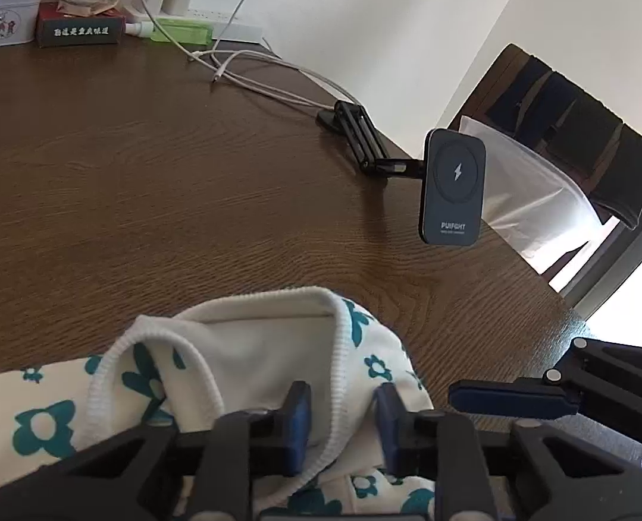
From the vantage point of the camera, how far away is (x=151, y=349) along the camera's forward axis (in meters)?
0.140

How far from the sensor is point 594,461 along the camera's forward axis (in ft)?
0.226

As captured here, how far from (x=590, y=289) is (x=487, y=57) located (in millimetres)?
723

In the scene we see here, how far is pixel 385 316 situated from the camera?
0.283 metres

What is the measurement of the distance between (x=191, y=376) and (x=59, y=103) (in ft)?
1.070

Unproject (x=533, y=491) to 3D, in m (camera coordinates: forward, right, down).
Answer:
(0.065, 0.038, 0.041)

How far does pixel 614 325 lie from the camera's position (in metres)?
1.082

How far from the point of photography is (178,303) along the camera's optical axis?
0.748 feet

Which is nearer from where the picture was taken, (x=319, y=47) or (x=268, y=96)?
(x=268, y=96)

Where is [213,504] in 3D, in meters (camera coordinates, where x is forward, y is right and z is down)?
(0.062, -0.018, 0.039)

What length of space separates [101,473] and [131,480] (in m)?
0.013

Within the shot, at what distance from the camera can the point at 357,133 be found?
44.1 cm

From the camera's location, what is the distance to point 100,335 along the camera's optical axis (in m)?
0.195

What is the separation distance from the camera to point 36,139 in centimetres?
28.3

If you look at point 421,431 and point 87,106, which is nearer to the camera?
point 421,431

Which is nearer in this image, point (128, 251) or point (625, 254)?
point (128, 251)

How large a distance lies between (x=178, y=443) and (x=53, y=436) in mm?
80
